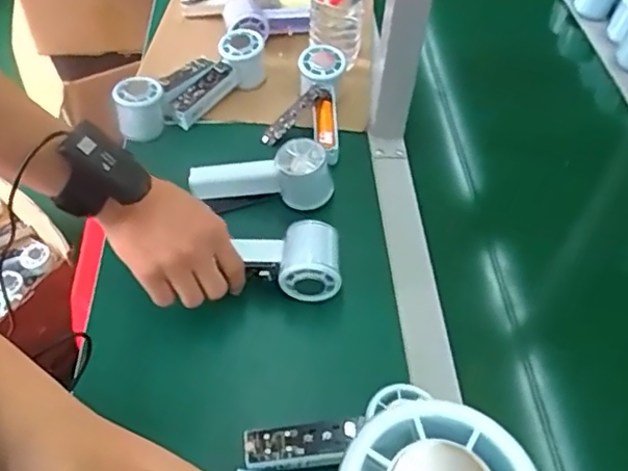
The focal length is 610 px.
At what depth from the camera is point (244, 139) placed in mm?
735

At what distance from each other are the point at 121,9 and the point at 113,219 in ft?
3.06

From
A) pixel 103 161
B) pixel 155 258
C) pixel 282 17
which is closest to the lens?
pixel 103 161

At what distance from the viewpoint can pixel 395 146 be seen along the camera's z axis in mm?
716

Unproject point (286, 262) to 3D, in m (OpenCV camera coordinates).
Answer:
(-0.027, 0.024, 0.574)

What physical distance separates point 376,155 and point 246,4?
0.30 metres

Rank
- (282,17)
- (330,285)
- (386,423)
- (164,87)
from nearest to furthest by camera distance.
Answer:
(386,423), (330,285), (164,87), (282,17)

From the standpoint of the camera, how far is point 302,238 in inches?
22.97

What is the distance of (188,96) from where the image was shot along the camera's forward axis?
714 mm

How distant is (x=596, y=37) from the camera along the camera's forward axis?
893mm

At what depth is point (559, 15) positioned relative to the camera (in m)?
0.96

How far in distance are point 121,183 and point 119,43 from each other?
3.154 ft

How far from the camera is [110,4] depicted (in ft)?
4.16

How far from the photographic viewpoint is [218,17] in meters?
0.84

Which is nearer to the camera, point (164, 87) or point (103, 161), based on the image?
point (103, 161)

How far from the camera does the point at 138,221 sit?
0.51 metres

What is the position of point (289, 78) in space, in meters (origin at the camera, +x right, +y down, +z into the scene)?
(-0.034, -0.212, 0.803)

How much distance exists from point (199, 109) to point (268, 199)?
152 mm

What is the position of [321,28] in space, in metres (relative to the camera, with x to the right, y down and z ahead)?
(0.009, -0.259, 0.743)

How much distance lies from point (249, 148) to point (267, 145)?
25 mm

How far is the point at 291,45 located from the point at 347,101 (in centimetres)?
11.0

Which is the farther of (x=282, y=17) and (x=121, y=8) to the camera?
(x=121, y=8)

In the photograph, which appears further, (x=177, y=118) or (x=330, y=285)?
(x=177, y=118)
